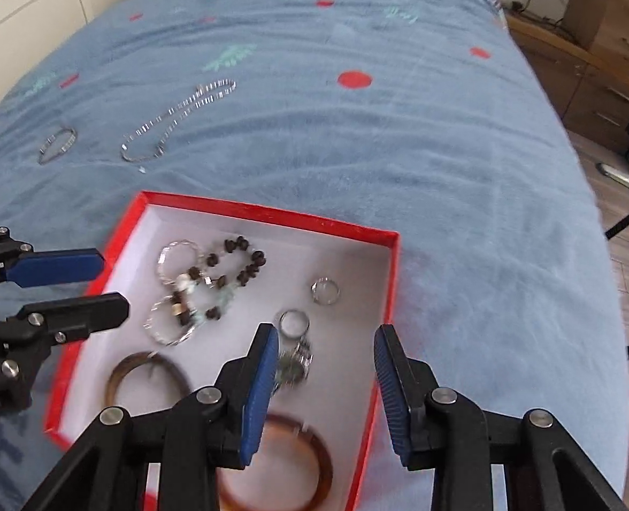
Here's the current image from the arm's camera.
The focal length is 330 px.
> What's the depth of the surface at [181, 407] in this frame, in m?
0.068 m
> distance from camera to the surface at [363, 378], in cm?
19.4 cm
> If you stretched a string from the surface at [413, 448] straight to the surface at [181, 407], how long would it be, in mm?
56 mm
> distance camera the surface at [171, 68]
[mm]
418 mm
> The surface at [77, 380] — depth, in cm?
18.3 cm
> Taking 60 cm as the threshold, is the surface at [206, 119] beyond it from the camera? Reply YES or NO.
NO
